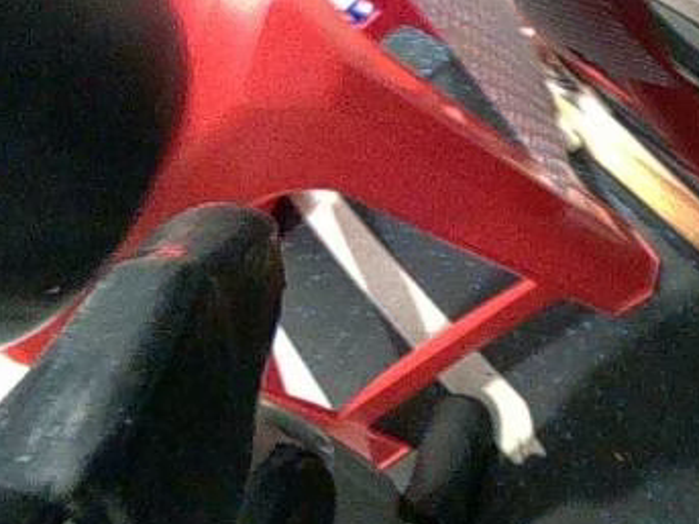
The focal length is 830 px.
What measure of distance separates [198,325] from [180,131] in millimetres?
334

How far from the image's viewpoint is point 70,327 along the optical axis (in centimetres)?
7.2

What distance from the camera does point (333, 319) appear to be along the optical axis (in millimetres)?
943

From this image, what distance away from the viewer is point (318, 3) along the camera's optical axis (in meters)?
0.42

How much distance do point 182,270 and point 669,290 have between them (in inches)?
26.31

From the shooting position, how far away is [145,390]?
2.61 inches

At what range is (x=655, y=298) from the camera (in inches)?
27.00

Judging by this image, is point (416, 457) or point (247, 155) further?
point (416, 457)

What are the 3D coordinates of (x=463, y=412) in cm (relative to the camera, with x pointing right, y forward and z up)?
(10.6, 76.1, -13.8)

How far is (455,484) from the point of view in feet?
2.40

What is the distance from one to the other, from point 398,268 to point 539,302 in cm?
29.6

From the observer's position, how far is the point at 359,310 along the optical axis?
92.5 cm

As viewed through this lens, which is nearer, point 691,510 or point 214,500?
point 214,500

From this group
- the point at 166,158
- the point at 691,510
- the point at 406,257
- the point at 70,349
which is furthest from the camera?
the point at 406,257

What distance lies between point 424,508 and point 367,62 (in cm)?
44.2

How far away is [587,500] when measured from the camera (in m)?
0.69

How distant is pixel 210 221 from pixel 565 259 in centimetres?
53.6

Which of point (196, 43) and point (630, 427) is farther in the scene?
point (630, 427)

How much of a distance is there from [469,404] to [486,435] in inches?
1.23

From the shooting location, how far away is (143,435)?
65 millimetres

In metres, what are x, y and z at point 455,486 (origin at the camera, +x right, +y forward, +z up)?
(0.094, 0.731, -0.195)

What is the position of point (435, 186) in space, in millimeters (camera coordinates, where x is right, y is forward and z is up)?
(49, 469, 43)

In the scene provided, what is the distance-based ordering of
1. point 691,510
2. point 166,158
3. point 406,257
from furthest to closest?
1. point 406,257
2. point 691,510
3. point 166,158
